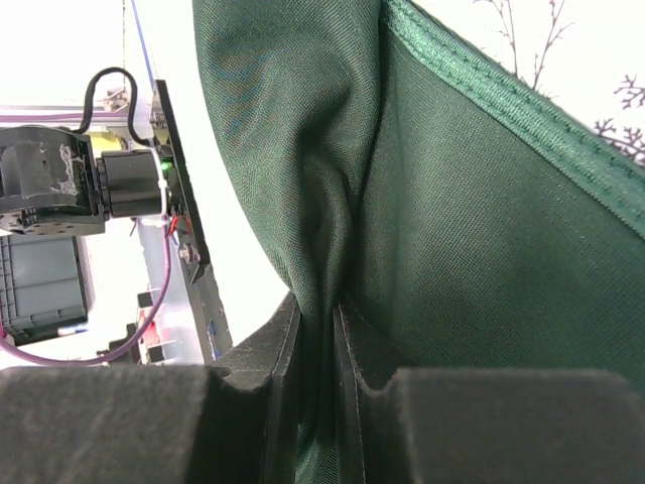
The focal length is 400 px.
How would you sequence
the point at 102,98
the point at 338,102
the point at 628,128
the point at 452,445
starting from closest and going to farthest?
1. the point at 452,445
2. the point at 628,128
3. the point at 338,102
4. the point at 102,98

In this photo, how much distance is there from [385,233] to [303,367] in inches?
1.81

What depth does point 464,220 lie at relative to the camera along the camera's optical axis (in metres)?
0.09

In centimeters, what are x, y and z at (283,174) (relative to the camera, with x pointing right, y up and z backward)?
(-1.1, 2.0, -11.3)

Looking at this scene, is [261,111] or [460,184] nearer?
[460,184]

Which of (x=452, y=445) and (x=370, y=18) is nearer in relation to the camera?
(x=452, y=445)

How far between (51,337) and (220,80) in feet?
7.55

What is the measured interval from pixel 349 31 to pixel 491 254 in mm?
67

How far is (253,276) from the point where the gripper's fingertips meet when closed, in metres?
0.10

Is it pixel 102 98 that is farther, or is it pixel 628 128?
pixel 102 98

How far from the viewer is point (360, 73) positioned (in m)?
0.11

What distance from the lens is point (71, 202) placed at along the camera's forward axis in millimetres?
307

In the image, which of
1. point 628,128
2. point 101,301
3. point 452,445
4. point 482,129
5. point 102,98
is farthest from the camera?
point 101,301

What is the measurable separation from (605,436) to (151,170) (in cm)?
38.2

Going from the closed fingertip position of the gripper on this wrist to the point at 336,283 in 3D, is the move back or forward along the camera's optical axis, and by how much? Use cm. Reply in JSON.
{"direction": "back", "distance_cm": 2.6}

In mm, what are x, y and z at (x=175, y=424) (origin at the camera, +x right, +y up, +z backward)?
(-12, -14, -31)

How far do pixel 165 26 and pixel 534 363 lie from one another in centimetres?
37.5

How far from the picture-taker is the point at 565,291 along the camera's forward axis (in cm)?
7.7

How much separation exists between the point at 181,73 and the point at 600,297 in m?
0.33

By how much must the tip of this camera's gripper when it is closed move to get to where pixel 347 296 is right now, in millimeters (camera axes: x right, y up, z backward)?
(9, 2, 18)

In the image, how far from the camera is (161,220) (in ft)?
1.46

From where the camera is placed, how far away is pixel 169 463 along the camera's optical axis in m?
0.03

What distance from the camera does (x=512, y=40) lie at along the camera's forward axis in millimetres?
80

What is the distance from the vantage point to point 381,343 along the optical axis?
9.2cm

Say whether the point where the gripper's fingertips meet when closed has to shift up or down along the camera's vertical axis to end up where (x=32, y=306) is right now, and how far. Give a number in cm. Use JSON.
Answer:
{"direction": "down", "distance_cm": 27.3}

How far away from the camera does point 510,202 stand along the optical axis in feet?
0.28

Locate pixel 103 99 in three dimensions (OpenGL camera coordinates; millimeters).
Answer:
(-355, 238, -634)
